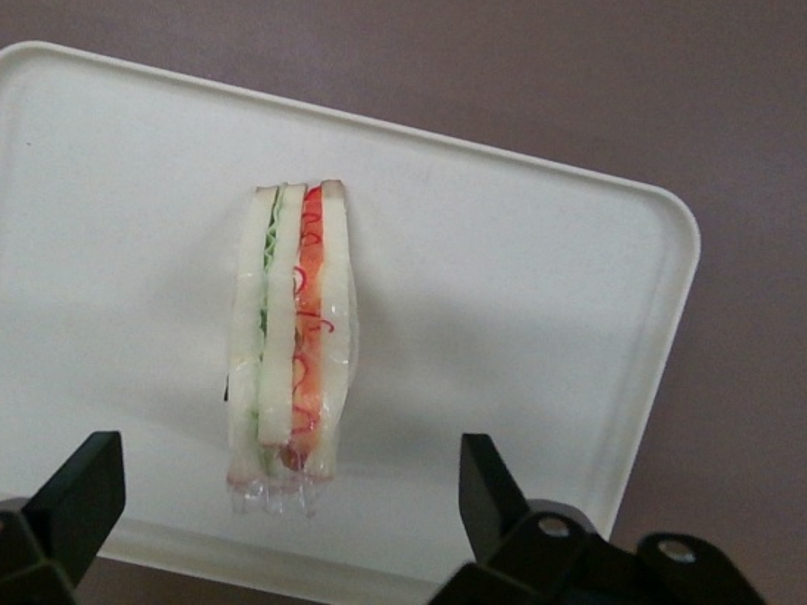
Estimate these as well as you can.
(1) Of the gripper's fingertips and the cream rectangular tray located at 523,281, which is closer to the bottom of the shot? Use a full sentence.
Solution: The gripper's fingertips are nearer the bottom of the shot than the cream rectangular tray located at 523,281.
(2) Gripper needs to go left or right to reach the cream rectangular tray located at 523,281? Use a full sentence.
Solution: To bring the tool in line with the cream rectangular tray located at 523,281, nudge it right.
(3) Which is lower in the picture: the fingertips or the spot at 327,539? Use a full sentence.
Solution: In the picture, the spot at 327,539 appears lower than the fingertips.
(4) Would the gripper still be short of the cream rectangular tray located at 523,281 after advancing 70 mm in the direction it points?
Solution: Yes
